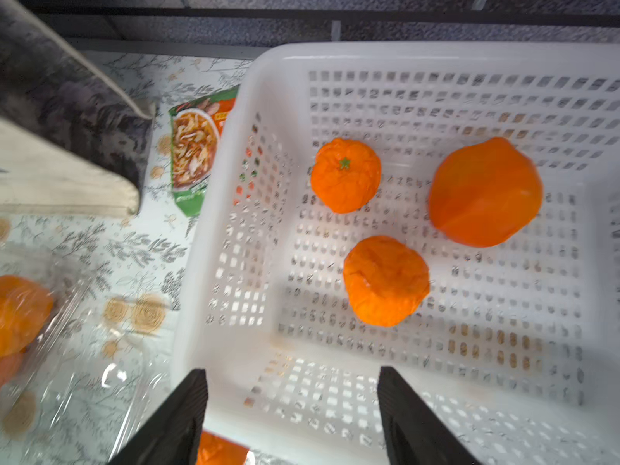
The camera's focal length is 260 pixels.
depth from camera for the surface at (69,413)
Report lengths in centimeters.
It's 25.4 cm away.
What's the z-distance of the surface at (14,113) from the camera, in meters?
The surface at (14,113) sits about 0.224 m away.
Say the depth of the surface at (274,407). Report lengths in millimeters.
The surface at (274,407) sits about 159 mm away.
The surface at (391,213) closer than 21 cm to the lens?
no
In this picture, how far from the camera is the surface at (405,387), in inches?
Roughly 3.4 in from the viewpoint.
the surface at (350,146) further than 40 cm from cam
no
